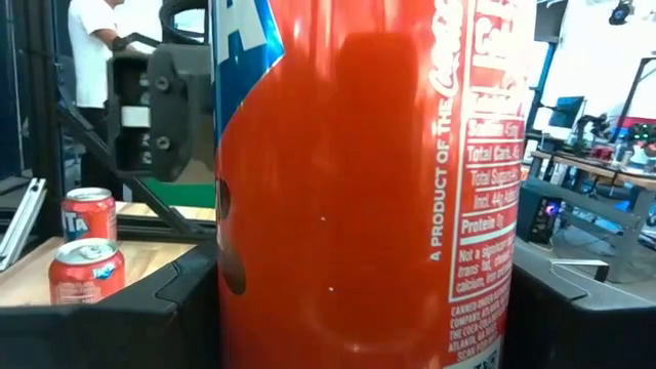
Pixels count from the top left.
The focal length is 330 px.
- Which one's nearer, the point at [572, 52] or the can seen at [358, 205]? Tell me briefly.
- The can seen at [358, 205], I think.
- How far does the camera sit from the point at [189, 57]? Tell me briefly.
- 0.13 metres or so.
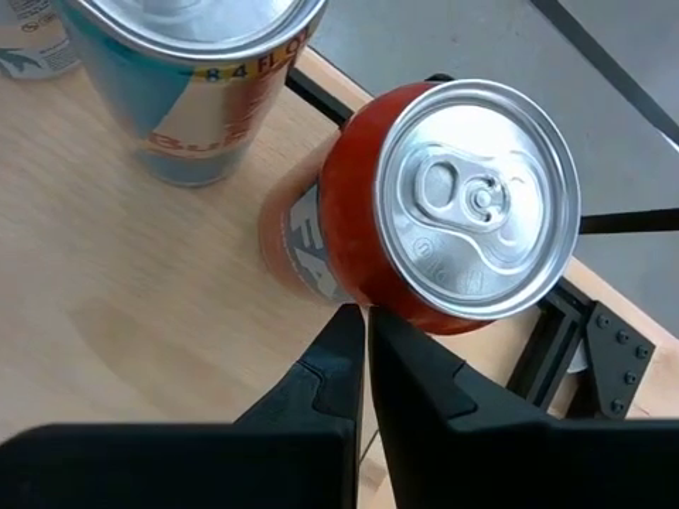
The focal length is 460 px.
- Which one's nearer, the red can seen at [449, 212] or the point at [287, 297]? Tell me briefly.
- The red can seen at [449, 212], I think.
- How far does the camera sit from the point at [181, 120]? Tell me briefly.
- 0.10 metres or so.
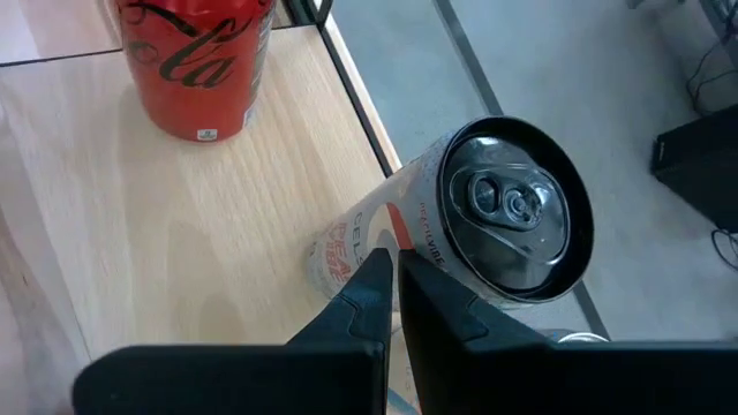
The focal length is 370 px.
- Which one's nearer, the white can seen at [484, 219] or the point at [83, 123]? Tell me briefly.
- The white can seen at [484, 219], I think.
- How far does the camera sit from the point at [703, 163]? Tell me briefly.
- 1.70 metres or so.
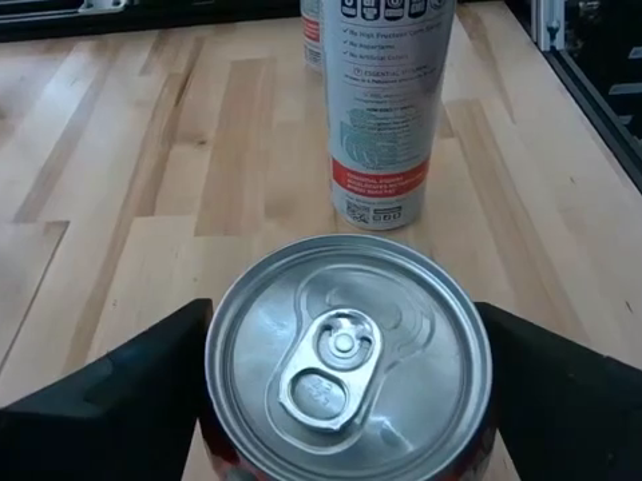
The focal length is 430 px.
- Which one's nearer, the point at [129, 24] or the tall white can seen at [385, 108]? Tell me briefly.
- The tall white can seen at [385, 108], I think.
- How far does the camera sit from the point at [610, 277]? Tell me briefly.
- 0.23 metres or so.
